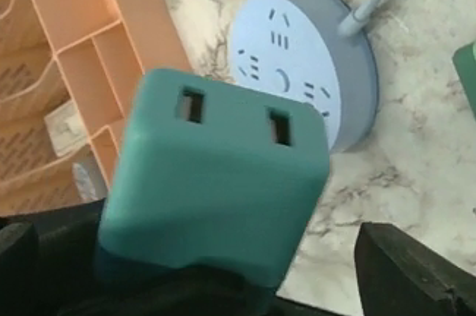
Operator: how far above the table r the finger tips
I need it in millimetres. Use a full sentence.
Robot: The fingertips are 192 mm off the table.
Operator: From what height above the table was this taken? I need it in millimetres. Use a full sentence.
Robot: The camera is 249 mm above the table.
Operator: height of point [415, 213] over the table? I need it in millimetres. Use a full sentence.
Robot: Point [415, 213] is 0 mm above the table.
